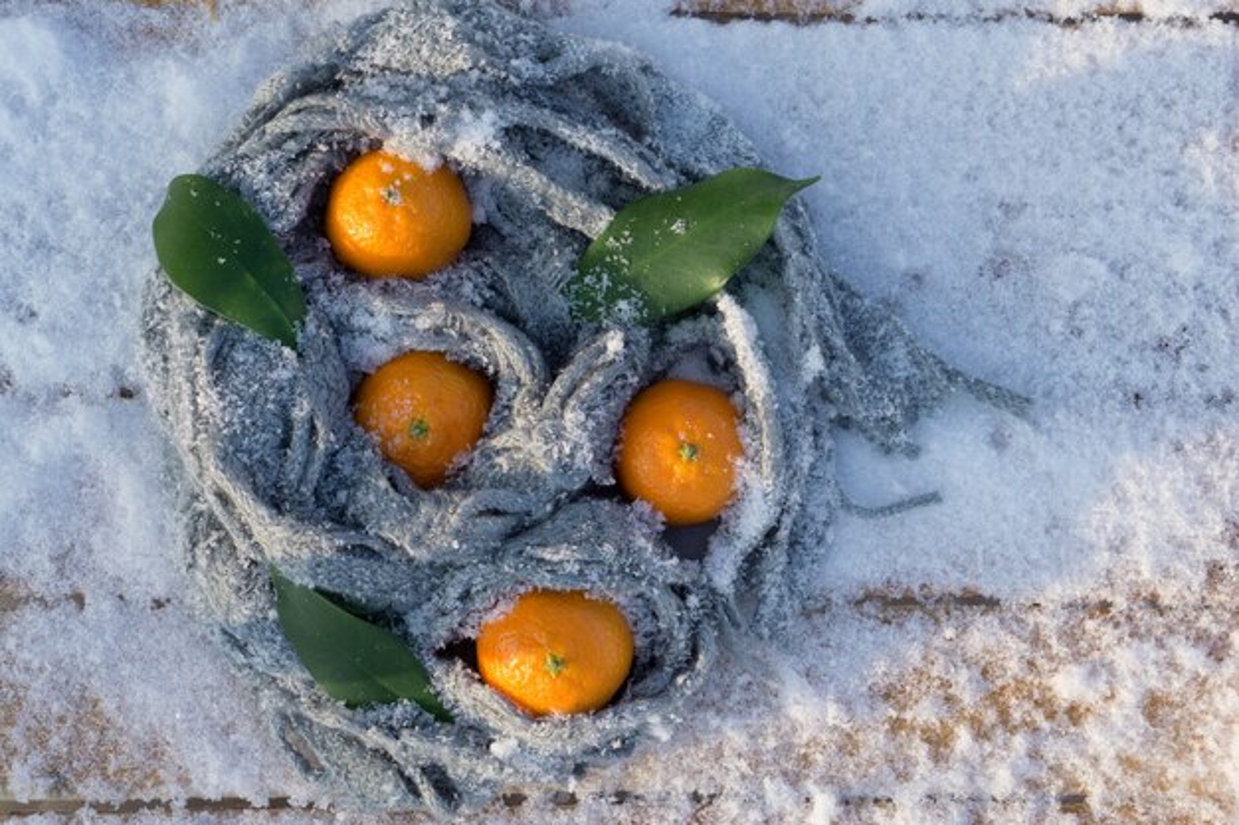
The green leaf at (677, 246) lies at roughly 68.7 centimetres from the camera.
The orange citrus fruit at (557, 651) sits 67.1 centimetres from the camera.
Pixel (907, 533) sits 74.3 centimetres from the camera.
The depth of pixel (1042, 355) is 74.4 centimetres.
As the crow flies, the orange citrus fruit at (557, 651) to the green leaf at (677, 246) is 15.5 centimetres.
From pixel (907, 533) to pixel (503, 481) it is 17.0 centimetres.
